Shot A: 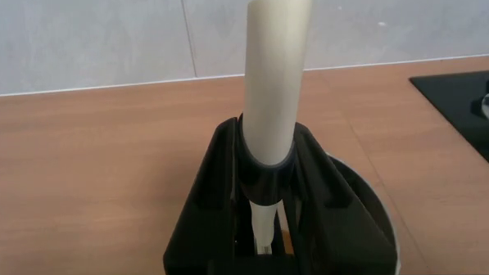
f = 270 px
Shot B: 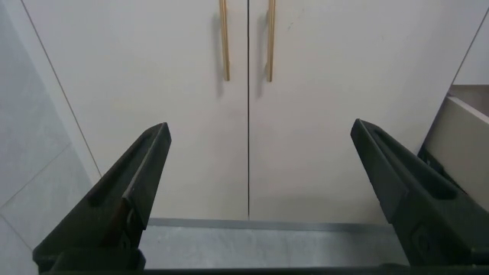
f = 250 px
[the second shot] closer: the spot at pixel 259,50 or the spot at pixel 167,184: the spot at pixel 259,50
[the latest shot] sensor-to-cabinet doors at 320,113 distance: 53.7 cm
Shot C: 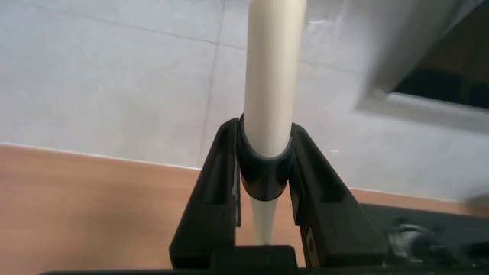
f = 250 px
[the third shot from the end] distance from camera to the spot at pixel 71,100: 57.4 cm
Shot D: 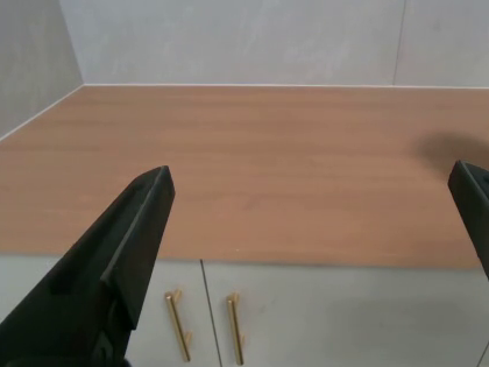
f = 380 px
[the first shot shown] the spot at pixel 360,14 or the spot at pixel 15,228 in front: the spot at pixel 15,228
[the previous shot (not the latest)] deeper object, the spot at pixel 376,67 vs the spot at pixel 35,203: the spot at pixel 376,67
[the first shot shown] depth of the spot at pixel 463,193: 40.5 cm
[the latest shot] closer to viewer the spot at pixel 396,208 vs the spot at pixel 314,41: the spot at pixel 396,208
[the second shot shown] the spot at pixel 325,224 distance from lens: 84.6 cm
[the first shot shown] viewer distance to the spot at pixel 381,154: 46.3 cm
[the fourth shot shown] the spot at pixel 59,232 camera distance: 49.6 cm
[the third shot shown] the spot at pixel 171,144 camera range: 76.0 cm
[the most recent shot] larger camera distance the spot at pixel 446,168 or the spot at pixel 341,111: the spot at pixel 341,111
